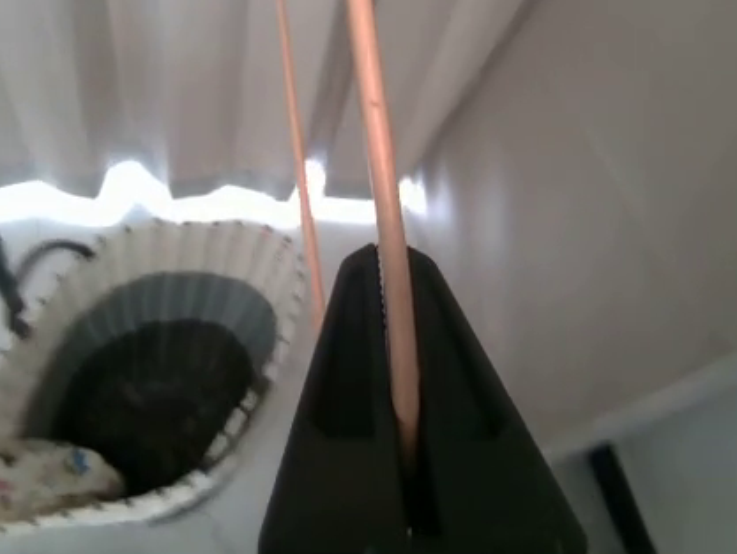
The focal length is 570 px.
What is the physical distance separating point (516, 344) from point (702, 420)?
0.361 meters

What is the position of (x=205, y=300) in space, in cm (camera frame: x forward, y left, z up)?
(107.6, 31.2, -4.4)

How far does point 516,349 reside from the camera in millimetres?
1253

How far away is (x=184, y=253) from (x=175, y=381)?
1.076 ft

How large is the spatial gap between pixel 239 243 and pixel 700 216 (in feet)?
2.326

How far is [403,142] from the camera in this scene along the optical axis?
1288 millimetres

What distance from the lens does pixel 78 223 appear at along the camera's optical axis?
118.1 cm

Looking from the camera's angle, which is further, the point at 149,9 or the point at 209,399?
the point at 209,399

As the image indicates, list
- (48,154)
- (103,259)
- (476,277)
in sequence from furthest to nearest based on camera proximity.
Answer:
(476,277) → (48,154) → (103,259)

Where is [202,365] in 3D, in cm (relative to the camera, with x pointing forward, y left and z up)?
(113.9, 33.8, -17.8)

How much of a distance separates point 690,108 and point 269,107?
69.6cm

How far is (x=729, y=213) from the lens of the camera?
0.836m

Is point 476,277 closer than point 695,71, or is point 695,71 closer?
point 695,71

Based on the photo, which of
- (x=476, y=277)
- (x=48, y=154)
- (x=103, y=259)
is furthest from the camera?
(x=476, y=277)

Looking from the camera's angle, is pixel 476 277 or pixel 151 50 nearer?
pixel 151 50

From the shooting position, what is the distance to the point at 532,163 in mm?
1189

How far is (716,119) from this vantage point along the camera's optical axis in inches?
33.59

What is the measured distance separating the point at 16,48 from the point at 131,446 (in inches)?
28.41

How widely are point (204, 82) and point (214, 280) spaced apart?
0.345 metres

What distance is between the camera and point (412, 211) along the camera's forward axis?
1.566m

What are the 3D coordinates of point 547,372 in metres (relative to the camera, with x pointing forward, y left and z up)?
(1.174, -0.355, -0.192)

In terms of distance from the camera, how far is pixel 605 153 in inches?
40.55

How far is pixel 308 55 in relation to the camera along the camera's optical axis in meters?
0.989
